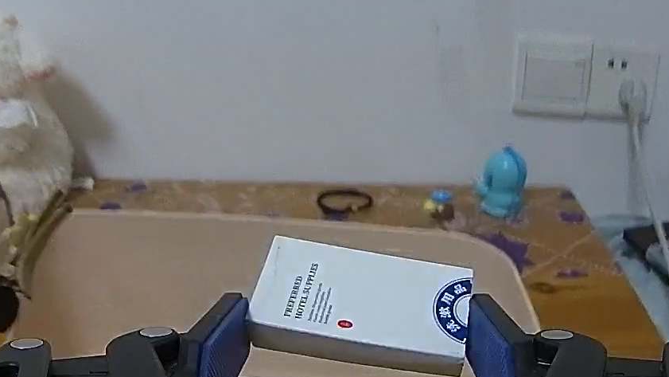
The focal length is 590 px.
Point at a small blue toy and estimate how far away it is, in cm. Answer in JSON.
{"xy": [501, 184], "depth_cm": 59.4}
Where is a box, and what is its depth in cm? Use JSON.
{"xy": [320, 300], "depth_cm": 14.0}
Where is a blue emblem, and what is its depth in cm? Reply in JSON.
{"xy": [452, 300], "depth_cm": 14.0}
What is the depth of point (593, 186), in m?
0.687
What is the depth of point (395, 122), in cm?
65.9
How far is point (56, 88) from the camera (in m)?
0.644
